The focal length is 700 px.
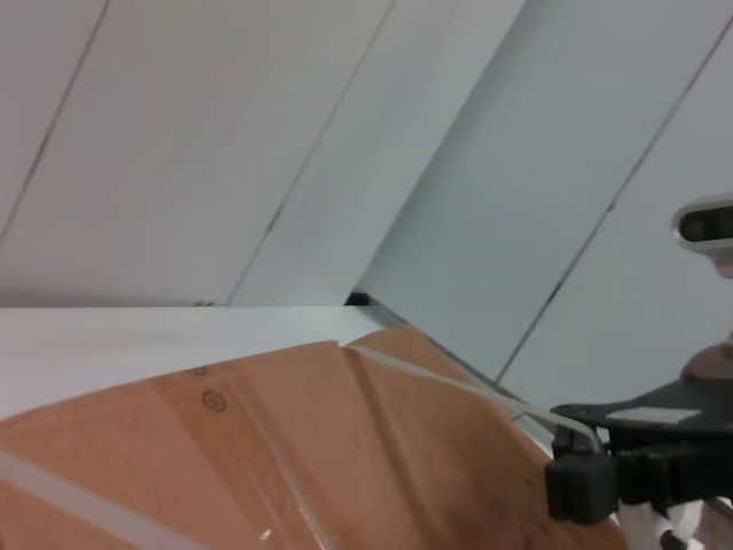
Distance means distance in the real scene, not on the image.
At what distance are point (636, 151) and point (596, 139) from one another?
2.79 inches

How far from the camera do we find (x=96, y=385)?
716 mm

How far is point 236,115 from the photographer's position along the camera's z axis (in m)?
0.872

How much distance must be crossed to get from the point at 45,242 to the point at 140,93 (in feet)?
0.631

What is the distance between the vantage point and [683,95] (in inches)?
46.01

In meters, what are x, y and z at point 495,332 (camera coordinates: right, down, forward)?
(0.257, 0.103, 1.314)

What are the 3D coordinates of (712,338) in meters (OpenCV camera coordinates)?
(0.572, 0.098, 1.140)

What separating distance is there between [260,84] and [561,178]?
0.623 m

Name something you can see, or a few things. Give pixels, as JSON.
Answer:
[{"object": "box", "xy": [288, 460]}]

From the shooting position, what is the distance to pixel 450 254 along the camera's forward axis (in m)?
1.358

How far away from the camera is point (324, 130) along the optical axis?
1.028m

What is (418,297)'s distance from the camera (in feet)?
4.569

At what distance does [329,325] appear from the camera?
1.251m

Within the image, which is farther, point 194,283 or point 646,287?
point 646,287

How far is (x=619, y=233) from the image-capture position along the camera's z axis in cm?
121.2

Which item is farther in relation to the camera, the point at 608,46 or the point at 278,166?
the point at 608,46

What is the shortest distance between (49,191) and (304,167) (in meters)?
0.398

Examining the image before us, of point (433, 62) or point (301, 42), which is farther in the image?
point (433, 62)
